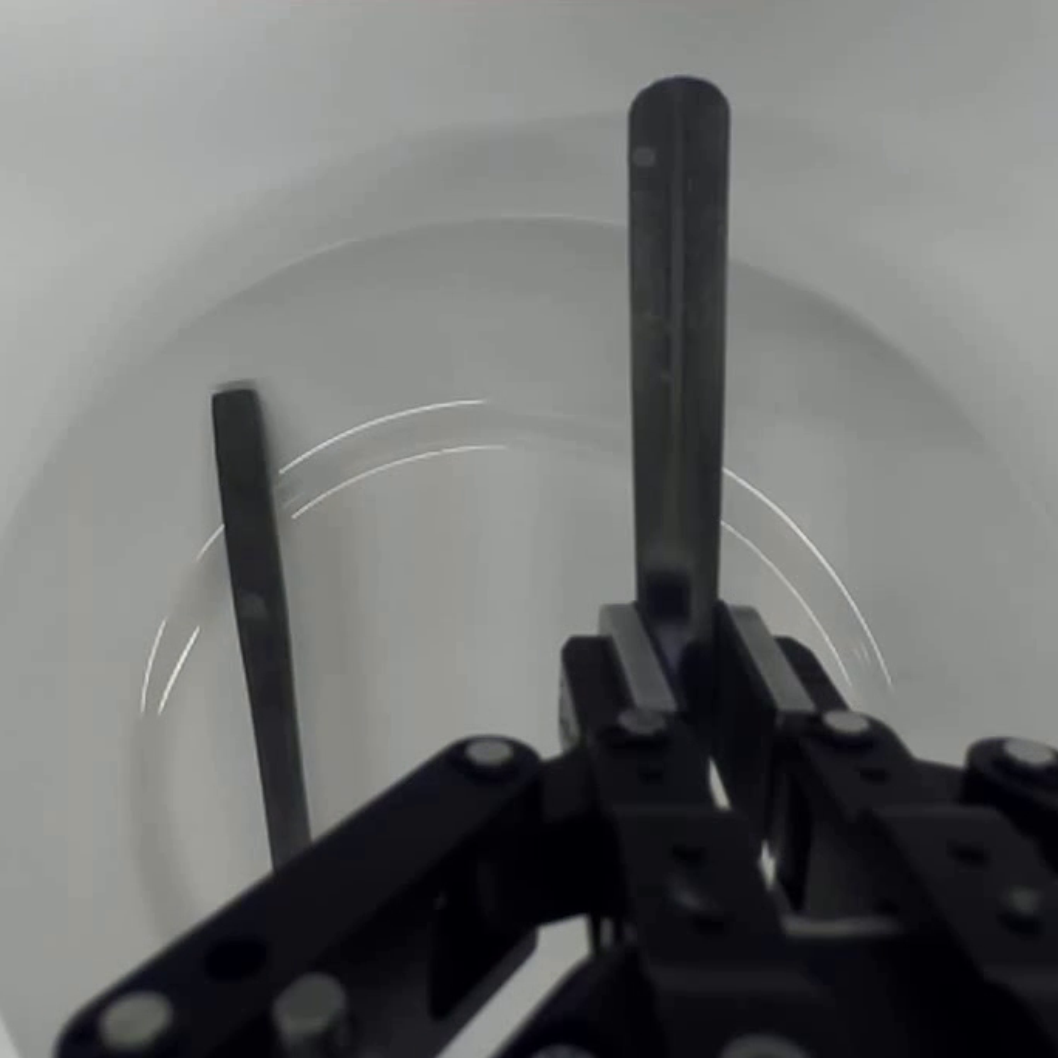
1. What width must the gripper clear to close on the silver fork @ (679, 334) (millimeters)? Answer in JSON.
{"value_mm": 15}
